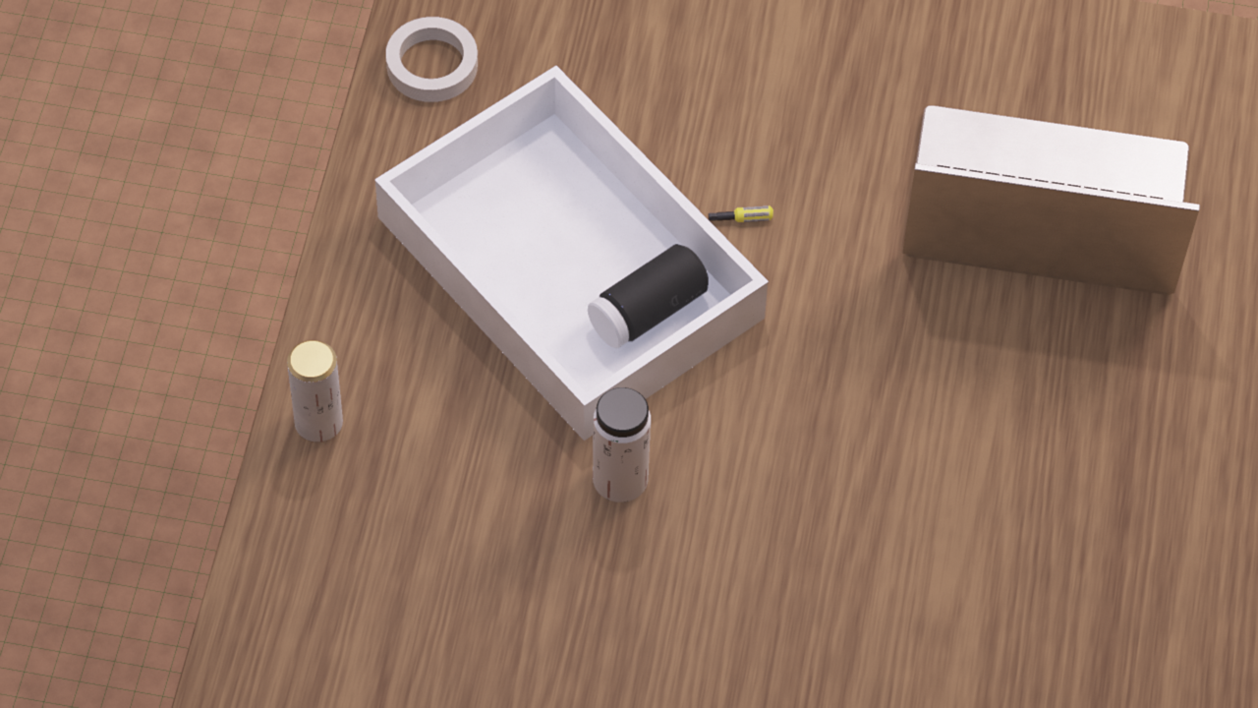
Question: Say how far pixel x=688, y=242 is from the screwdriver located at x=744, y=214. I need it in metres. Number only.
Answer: 0.08

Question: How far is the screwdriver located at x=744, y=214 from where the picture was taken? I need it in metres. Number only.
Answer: 4.00

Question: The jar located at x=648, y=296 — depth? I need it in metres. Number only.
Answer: 3.89

